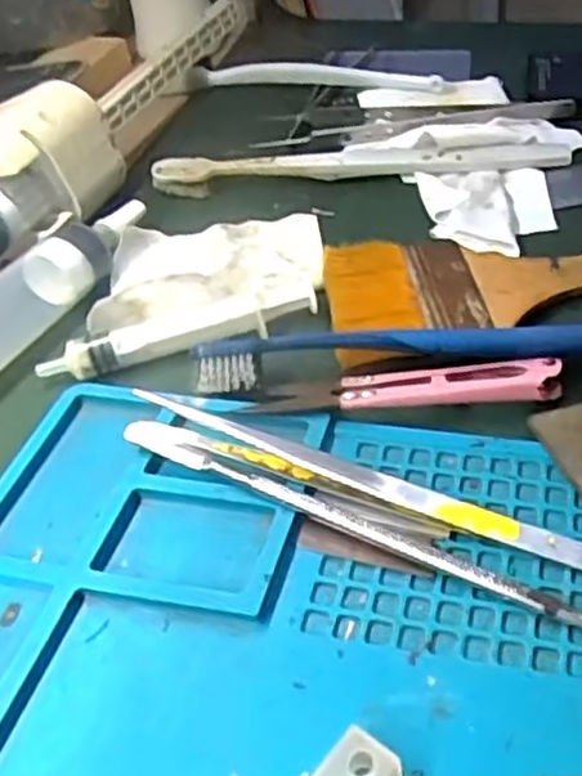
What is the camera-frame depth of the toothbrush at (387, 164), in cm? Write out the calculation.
Edge pixels: (153, 180), (571, 161)
True span parallel to the image plane ≈ 18.6 cm
Span in the image = √((571 − 153)² + (180 − 161)²) = 418 px
Focal length ≈ 850 px
Depth = focal length × true span / span in the image = 850 × 18.6 / 418 = 37.8 cm
